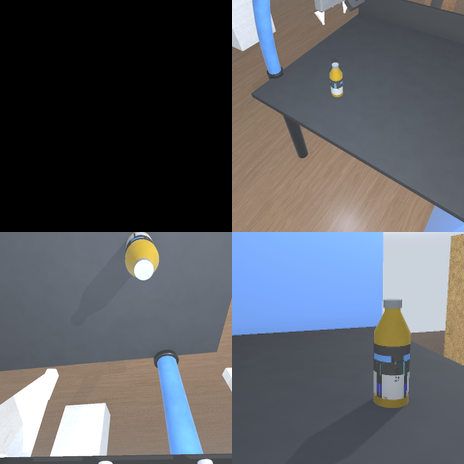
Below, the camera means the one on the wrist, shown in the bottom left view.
Say how far the tool tip is from the bottle. I need it in millimeters. Number only.
234
